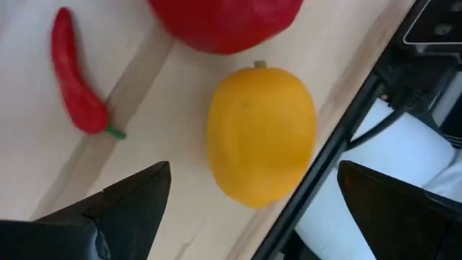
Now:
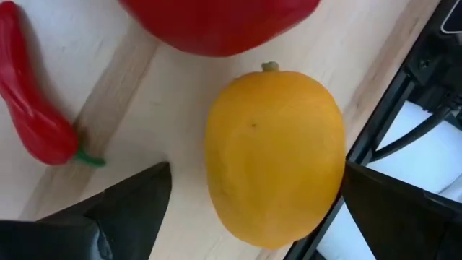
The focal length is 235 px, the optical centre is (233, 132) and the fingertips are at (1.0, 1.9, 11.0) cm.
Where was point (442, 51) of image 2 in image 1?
[404, 59]
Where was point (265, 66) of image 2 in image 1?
[256, 63]
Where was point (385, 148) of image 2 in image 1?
[358, 139]
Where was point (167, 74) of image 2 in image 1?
[179, 68]
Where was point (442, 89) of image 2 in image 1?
[402, 89]
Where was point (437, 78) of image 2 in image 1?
[400, 80]
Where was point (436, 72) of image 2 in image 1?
[400, 76]
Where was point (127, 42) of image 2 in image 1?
[149, 41]
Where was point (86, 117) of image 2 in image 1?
[114, 99]
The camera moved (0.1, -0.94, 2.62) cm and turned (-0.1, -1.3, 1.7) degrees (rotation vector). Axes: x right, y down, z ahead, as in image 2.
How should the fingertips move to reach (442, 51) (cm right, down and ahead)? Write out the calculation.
Match in image 1: (404, 59)
Lens distortion: small
Corrected for the turn = (404, 59) rotated by (0.1, 1.3, -1.7) degrees = (410, 52)
Shift in x = 410 - 442 = -32 px
Pixels from centre = 410 - 233 = 177 px
Depth = (focal length * move right - pixels from centre * move ahead) / shift = (235 * 0.1 - 177 * 2.62) / (-32) = (23.5 - 463.74) / (-32) = -440.24 / (-32) = 13.8 cm
Right of the camera: about 12.5 cm
Down from the camera: about -4.8 cm
From the fingertips = (right, down, depth) - fingertips = (12.5, -4.8, 13.8) - (1.0, 1.9, 11.0) = (11.5, -6.7, 2.8) cm
If I closed now, would that point be between the fingertips? no
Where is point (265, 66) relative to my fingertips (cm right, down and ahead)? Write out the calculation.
Match in image 1: (256, 63)
Lens distortion: small
Corrected for the turn = (256, 63) rotated by (0.1, 1.3, -1.7) degrees = (259, 62)
Shift in x = 259 - 265 = -6 px, too small to triangulate
Depth: about 9.6 cm
Right of the camera = (x - centre x) * depth / focal length = (265 - 233) * 9.6 / 235 = 1.3 cm
Down from the camera = (y - centre y) * depth / focal length = (66 - 132) * 9.6 / 235 = -2.7 cm
From the fingertips = (right, down, depth) - fingertips = (1.3, -2.7, 9.6) - (1.0, 1.9, 11.0) = (0.3, -4.6, -1.4) cm
If I closed now, would that point be between the fingertips? no
